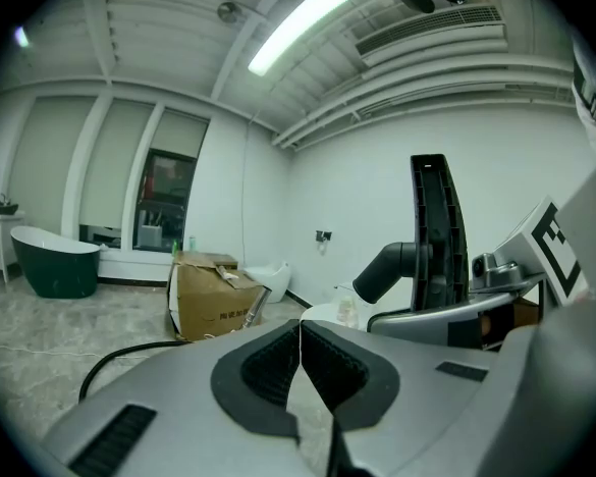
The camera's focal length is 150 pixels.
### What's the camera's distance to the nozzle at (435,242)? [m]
About 0.12 metres

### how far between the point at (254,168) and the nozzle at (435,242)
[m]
About 2.60 metres

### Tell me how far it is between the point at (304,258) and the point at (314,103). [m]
About 2.23 metres

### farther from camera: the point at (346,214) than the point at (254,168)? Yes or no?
No

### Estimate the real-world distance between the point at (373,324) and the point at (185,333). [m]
About 1.47 metres

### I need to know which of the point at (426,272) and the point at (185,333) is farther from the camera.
The point at (185,333)

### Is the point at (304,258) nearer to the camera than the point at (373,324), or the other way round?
The point at (373,324)

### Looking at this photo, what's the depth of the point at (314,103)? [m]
About 1.77 metres

